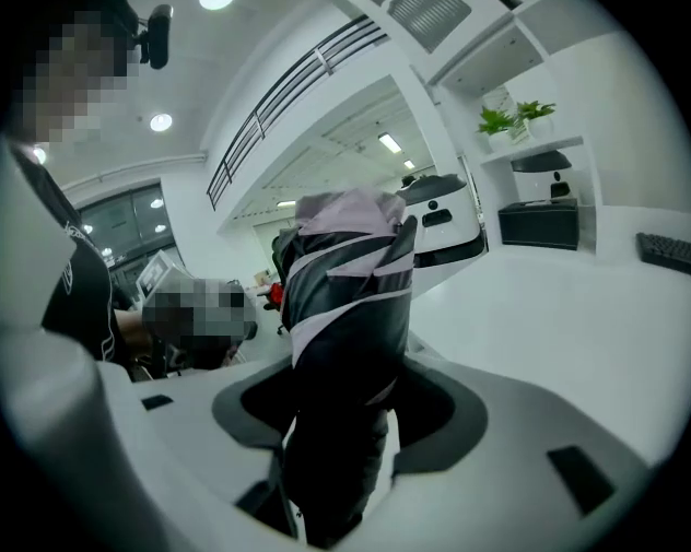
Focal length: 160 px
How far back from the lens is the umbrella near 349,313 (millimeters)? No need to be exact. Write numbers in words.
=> seventy-five millimetres
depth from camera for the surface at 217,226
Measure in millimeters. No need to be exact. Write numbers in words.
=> three thousand six hundred sixty-three millimetres
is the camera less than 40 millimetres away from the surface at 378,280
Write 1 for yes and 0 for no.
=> 0
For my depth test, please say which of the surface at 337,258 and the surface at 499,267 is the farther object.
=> the surface at 499,267
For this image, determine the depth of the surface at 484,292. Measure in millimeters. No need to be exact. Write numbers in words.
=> two hundred fifty-two millimetres
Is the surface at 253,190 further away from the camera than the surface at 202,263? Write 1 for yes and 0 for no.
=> 0
